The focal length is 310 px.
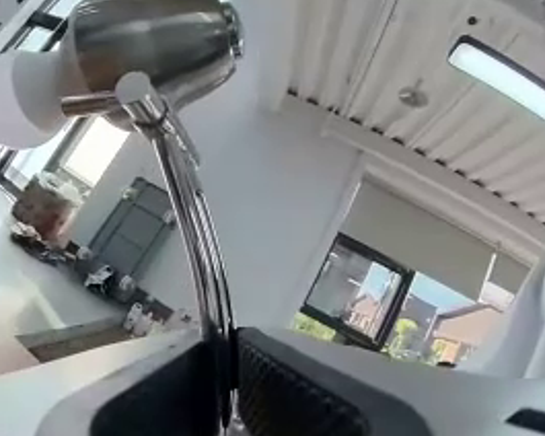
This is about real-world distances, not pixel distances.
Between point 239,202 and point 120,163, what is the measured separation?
1.297 meters

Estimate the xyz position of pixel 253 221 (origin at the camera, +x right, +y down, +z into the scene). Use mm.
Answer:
(-169, 30, 2877)

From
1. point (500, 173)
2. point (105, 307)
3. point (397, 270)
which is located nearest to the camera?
point (105, 307)

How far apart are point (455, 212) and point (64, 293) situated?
3.583m

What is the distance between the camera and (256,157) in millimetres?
2990

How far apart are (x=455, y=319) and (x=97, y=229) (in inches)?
147.88

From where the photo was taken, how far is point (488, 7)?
4.139ft

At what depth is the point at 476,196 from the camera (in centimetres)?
290.0

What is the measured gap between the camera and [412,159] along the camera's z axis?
2.942 meters

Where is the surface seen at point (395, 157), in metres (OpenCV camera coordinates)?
(1.209, -0.567, 2.947)

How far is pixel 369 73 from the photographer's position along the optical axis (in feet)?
7.442

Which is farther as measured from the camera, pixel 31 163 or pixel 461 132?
pixel 31 163

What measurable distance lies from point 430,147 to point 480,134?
529 millimetres

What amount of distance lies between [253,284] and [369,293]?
113.3 cm

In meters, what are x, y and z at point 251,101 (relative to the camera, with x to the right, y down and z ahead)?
(-0.196, -1.215, 3.099)

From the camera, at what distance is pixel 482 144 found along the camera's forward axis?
2.373m

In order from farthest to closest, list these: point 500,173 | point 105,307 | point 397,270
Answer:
point 397,270
point 500,173
point 105,307

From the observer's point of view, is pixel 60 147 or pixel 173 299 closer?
pixel 173 299

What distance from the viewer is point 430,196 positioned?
120.24 inches

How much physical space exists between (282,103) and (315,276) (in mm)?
1724

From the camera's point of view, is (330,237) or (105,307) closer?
(105,307)

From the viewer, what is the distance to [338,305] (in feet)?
9.797

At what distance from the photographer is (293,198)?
294.7 cm
